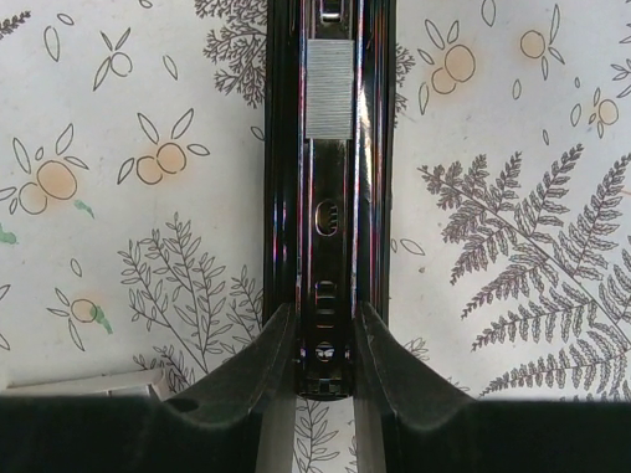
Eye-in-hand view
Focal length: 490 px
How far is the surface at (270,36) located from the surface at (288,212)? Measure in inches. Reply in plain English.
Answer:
approx 2.1 inches
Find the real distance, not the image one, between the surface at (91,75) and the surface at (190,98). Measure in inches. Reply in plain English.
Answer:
My estimate is 1.2 inches.
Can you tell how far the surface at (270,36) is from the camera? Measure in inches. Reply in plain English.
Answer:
5.7 inches.
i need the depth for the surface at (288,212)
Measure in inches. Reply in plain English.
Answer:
Roughly 5.5 inches from the viewpoint.
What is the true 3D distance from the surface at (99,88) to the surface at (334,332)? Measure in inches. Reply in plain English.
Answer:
Best guess: 4.1 inches.
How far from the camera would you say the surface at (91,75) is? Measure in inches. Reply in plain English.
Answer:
It's about 6.0 inches away.
